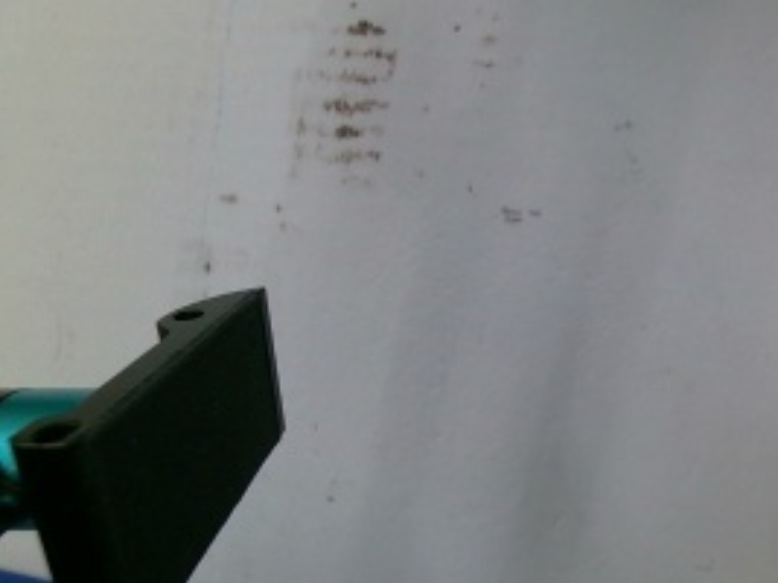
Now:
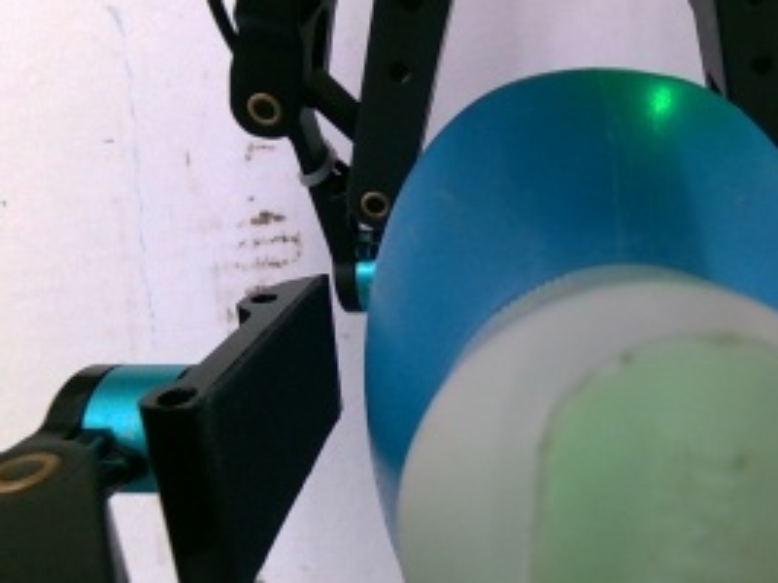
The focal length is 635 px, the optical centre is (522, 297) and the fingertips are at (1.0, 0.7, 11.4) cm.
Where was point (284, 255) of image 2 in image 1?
[374, 71]
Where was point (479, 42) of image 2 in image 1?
out of view
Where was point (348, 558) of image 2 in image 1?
[365, 426]
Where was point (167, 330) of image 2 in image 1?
[231, 131]
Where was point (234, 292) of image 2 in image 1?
[311, 102]
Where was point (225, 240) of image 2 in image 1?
[316, 45]
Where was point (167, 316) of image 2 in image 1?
[235, 115]
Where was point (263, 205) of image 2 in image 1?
[364, 14]
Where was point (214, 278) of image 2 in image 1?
[293, 83]
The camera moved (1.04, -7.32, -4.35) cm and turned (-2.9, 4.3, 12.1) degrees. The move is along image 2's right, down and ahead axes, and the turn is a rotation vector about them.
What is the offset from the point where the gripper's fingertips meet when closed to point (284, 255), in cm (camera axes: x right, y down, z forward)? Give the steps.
Match in image 1: (374, 71)
Lens distortion: small
Corrected for the turn = (374, 71) rotated by (2.9, -4.3, -12.1) degrees = (270, 72)
Shift in y = 72 - 255 = -183 px
Pixels from centre = 72 - 297 = -225 px
Depth = (focal length × move down - pixels from centre × move ahead) / shift = (635 × (-7.32) - (-225) × (-4.35)) / (-183) = (-4648.2 - 978.75) / (-183) = -5626.95 / (-183) = 30.7 cm
Right of the camera = (x - centre x) × depth / focal length = (284 - 522) × 30.7 / 635 = -11.5 cm
Down from the camera = (y - centre y) × depth / focal length = (255 - 297) × 30.7 / 635 = -2.0 cm
From the fingertips = (right, down, depth) - fingertips = (-11.5, -2.0, 30.7) - (1.0, 0.7, 11.4) = (-12.5, -2.7, 19.3) cm
Is that point where the fingertips would close? no
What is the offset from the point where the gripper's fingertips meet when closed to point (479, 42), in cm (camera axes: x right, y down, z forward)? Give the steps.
Match in image 1: out of view, so can't triangulate
Depth by eye ≈ 29.8 cm
Right of the camera = (x - centre x) × depth / focal length = (479 - 522) × 29.8 / 635 = -2.0 cm
Down from the camera = (y - centre y) × depth / focal length = (42 - 297) × 29.8 / 635 = -12.0 cm
From the fingertips = (right, down, depth) - fingertips = (-2.0, -12.0, 29.8) - (1.0, 0.7, 11.4) = (-3.0, -12.7, 18.4) cm
Is that point where the fingertips would close? no
